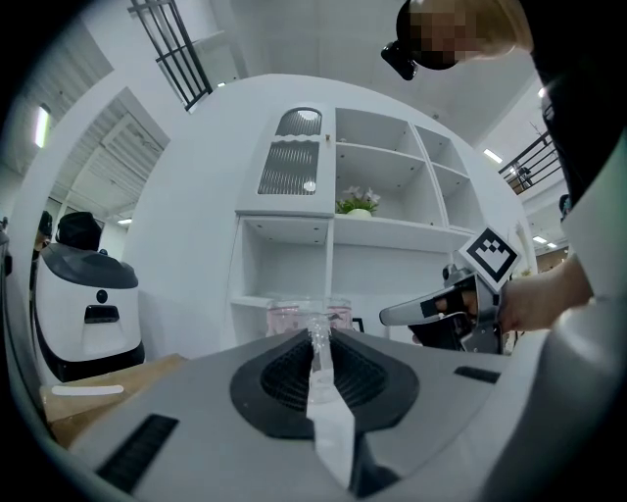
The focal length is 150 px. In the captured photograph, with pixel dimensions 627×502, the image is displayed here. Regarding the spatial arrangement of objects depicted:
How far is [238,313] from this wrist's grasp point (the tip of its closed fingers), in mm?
395

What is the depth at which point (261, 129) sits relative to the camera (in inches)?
32.12

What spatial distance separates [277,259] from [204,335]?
20.01 inches

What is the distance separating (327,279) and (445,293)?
0.268 meters

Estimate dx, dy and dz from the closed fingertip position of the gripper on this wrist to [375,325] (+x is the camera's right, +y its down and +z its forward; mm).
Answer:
(251, 260, 466)

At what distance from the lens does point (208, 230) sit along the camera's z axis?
0.654 meters

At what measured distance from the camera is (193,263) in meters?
0.616

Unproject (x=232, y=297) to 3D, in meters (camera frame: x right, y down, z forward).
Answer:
(-0.228, 0.124, 0.366)

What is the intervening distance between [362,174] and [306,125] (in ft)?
1.071

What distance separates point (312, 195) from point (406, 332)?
670 mm

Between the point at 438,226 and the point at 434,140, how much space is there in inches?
25.25

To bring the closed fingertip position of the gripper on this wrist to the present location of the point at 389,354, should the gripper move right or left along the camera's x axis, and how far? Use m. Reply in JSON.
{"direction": "right", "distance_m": 0.028}

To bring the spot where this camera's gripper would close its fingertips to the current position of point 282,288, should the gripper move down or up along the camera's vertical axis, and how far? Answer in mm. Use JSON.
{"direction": "down", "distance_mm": 98}

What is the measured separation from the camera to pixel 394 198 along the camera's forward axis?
685 mm

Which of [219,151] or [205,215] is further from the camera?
[219,151]

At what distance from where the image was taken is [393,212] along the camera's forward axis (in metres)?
0.670

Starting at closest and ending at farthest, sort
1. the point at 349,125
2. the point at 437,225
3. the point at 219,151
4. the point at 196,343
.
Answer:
the point at 437,225, the point at 196,343, the point at 349,125, the point at 219,151

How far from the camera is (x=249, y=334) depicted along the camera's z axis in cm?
46.7

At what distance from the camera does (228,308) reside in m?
0.356

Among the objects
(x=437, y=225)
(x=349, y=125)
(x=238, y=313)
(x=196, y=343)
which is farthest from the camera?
(x=349, y=125)

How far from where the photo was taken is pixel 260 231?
20.12 inches

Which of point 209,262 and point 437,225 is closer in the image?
point 437,225

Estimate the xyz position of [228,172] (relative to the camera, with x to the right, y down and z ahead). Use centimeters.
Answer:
(-51.3, -47.6, 73.6)

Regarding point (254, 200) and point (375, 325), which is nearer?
point (254, 200)

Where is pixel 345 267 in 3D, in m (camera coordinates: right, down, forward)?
(0.129, 0.064, 0.635)

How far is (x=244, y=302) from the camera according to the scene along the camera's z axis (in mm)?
360

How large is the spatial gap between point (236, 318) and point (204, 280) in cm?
36.8
